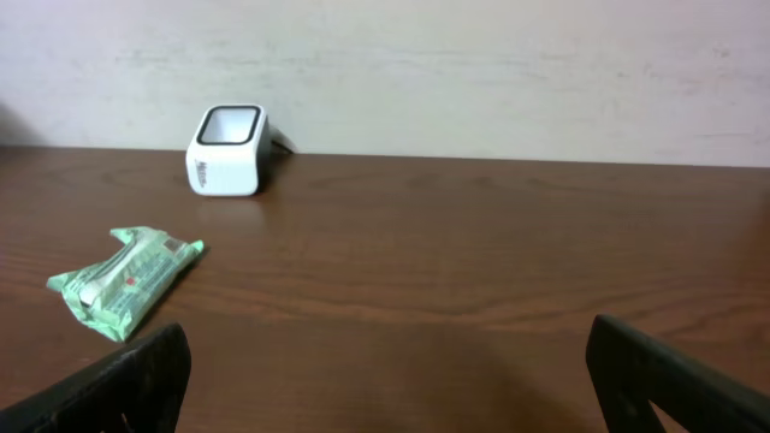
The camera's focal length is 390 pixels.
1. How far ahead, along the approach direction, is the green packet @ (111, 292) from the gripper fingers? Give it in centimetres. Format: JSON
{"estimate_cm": 17.1}
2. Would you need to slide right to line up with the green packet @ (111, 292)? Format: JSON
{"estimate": false}
